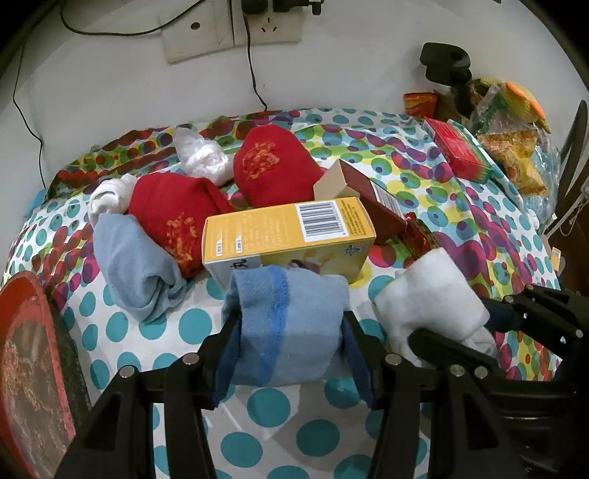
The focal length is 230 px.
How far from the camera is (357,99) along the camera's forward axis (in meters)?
0.282

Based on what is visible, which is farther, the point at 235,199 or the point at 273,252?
the point at 235,199

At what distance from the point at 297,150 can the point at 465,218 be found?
0.547 ft

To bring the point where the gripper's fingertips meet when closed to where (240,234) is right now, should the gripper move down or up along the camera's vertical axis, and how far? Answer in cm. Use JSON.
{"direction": "up", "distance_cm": 4.4}

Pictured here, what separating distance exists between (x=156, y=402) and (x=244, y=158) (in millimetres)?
154

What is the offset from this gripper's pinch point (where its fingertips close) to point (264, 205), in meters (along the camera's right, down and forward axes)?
(-0.017, -0.066, 0.016)

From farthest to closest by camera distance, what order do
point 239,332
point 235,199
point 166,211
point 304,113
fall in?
1. point 304,113
2. point 235,199
3. point 166,211
4. point 239,332

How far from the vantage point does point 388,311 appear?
0.386ft

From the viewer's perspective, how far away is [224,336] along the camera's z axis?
0.090 meters

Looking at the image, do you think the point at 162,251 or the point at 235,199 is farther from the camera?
the point at 235,199

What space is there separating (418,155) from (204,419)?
0.336 meters

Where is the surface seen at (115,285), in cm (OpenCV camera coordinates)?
(-10.6, 1.9, 10.5)

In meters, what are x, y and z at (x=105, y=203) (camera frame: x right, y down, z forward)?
(-0.179, -0.048, 0.160)

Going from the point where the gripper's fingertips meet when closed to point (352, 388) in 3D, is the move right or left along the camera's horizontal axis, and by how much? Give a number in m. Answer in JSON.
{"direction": "right", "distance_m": 0.036}

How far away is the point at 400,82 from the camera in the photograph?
0.259 metres

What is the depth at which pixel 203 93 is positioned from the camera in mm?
227

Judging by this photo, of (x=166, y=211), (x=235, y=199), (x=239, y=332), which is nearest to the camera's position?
(x=239, y=332)

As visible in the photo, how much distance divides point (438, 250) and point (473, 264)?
2.97 inches

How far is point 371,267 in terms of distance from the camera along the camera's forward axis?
153 millimetres

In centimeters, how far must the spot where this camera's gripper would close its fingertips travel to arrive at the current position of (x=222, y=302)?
4.6

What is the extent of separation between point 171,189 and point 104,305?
113 millimetres

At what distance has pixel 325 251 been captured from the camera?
109 mm

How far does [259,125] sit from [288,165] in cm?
14.6

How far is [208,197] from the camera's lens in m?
0.140

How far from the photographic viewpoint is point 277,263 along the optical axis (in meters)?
0.108

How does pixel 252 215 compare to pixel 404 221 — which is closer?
pixel 252 215

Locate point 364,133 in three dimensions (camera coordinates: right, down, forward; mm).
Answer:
(93, -152, 246)
